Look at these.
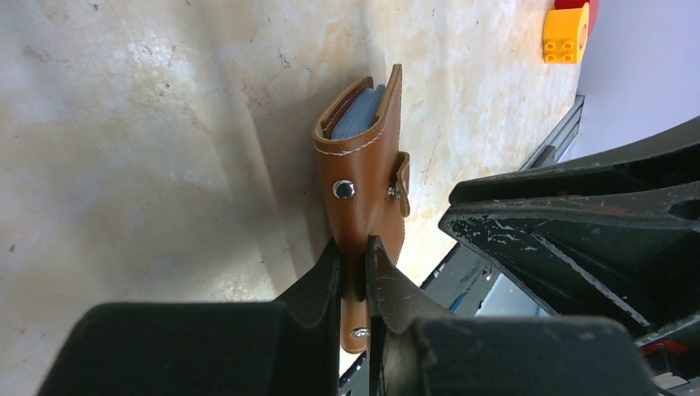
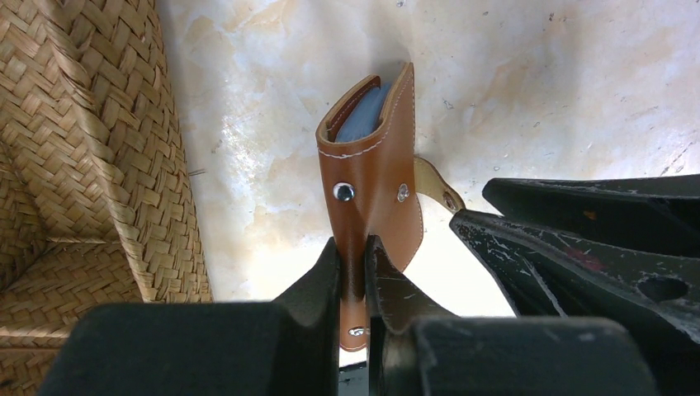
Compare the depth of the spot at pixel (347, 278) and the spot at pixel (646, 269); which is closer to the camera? Closer: the spot at pixel (646, 269)
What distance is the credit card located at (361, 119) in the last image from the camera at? About 122 mm.
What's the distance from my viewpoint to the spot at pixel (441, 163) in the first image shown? Roughly 247 mm from the viewpoint.
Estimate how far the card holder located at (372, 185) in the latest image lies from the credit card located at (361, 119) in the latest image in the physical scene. About 25 mm apart.
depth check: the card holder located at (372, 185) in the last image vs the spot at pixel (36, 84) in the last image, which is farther My answer is the spot at pixel (36, 84) in the last image.
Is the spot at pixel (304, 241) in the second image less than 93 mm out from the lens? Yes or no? no
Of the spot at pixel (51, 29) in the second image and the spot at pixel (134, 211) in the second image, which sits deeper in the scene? That would be the spot at pixel (134, 211) in the second image.
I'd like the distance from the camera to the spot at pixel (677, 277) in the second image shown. Around 86 mm.
